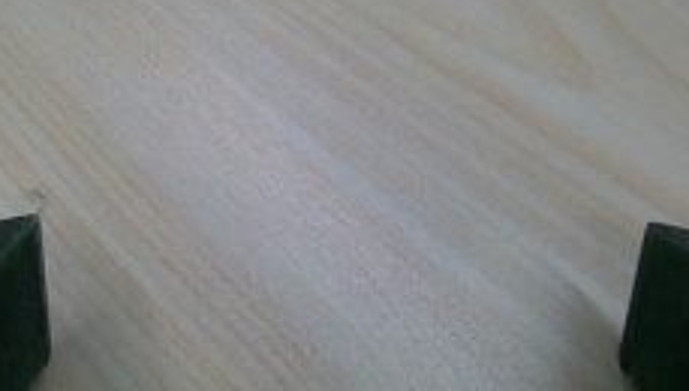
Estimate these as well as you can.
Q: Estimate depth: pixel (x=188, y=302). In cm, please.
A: Approximately 10.2 cm.
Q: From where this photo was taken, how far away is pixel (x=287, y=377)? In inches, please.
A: Approximately 3.9 in.
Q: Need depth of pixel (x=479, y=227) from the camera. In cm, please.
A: Approximately 11.4 cm.
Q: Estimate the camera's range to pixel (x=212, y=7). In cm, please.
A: Approximately 13.2 cm.
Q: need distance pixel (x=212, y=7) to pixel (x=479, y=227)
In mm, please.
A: Approximately 69 mm.
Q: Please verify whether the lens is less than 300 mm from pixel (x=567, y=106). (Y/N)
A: Y.
